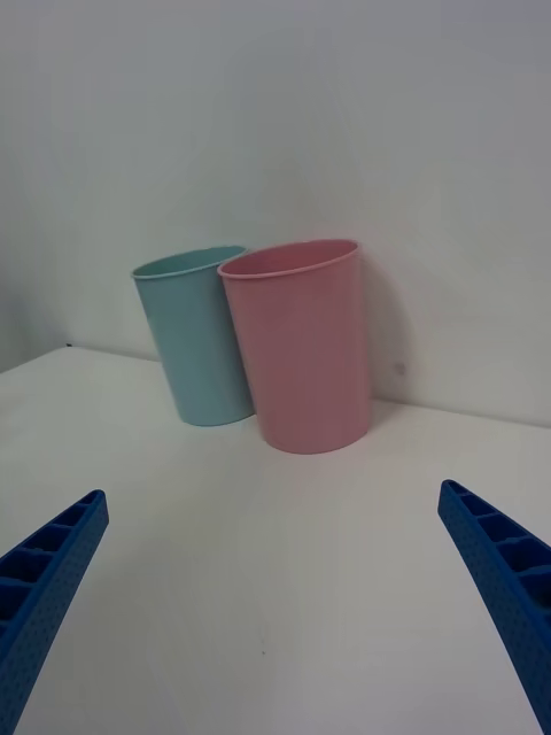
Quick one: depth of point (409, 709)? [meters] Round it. 0.28 m
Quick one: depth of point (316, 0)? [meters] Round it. 0.46 m
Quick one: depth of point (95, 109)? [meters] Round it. 0.71 m
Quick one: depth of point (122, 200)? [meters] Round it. 0.77 m
